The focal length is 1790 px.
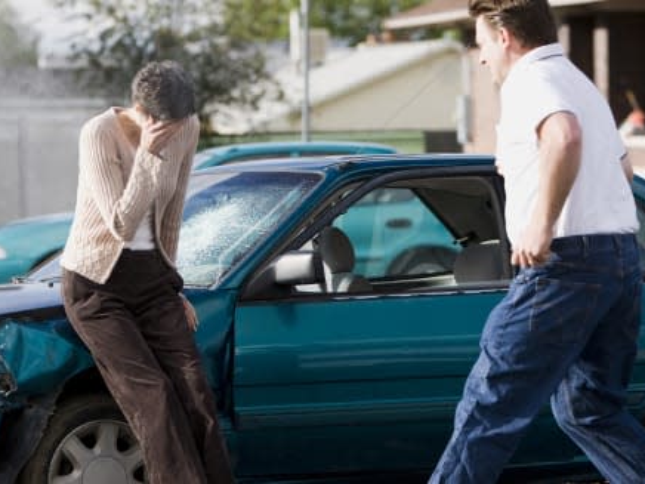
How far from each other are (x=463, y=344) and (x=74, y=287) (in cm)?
148

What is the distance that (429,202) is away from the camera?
8.16 m

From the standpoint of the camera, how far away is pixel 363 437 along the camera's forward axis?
6.54m

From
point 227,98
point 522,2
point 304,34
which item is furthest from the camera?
point 227,98

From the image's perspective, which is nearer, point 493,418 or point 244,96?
point 493,418

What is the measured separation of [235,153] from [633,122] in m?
10.9

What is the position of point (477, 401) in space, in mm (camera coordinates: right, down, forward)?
(472, 488, 5473)

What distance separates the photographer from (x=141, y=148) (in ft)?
20.1

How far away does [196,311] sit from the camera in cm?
643

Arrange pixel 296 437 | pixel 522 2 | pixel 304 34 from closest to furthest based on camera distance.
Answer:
pixel 522 2
pixel 296 437
pixel 304 34

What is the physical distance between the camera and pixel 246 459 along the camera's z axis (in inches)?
253

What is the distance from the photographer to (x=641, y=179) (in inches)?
287

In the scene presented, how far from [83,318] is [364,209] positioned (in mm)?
8196

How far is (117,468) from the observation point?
627 cm

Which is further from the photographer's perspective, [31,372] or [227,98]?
[227,98]

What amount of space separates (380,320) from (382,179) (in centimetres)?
60

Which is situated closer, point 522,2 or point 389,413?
point 522,2

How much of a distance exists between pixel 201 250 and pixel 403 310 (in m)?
0.82

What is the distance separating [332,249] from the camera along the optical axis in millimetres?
7664

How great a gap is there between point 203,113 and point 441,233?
13.9 metres

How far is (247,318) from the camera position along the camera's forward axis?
6449 millimetres

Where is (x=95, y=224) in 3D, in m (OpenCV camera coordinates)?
(-0.78, -0.06, 6.18)

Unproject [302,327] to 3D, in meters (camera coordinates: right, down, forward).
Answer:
(-0.07, 0.31, 6.51)
